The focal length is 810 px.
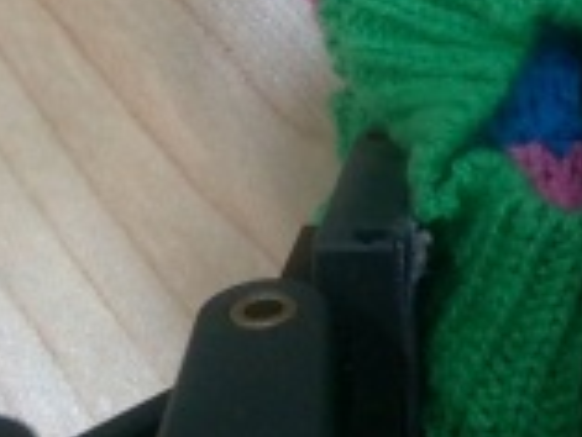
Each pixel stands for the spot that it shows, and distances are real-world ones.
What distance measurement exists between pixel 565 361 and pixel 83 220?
0.223ft

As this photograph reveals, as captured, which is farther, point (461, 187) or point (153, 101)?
point (153, 101)

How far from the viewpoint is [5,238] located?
0.114 meters

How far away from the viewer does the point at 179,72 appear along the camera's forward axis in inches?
4.63

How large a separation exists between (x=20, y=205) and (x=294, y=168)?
35 millimetres

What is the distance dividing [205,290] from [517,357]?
0.166ft

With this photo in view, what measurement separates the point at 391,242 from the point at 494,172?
0.013 metres

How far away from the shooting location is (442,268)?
0.256 feet

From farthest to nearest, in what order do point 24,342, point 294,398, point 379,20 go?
point 24,342
point 379,20
point 294,398

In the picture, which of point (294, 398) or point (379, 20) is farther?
point (379, 20)

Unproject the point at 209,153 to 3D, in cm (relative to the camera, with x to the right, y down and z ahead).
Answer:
(-1.1, -0.9, 11.6)

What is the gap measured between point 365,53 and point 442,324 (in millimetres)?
29

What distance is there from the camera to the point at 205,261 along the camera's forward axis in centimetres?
11.4

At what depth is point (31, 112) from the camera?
4.58 inches

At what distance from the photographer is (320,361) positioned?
0.215 feet

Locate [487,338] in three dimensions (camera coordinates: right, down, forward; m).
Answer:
(0.018, 0.011, 0.075)

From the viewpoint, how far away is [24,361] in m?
0.112

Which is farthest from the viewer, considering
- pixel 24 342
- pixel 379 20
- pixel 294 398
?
pixel 24 342

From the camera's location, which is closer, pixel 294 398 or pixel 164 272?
pixel 294 398

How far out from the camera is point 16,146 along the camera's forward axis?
0.380 ft

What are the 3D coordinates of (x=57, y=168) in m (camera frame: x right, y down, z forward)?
(-0.030, -0.007, 0.115)

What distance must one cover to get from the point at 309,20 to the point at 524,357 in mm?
65

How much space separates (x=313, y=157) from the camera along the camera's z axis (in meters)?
0.116
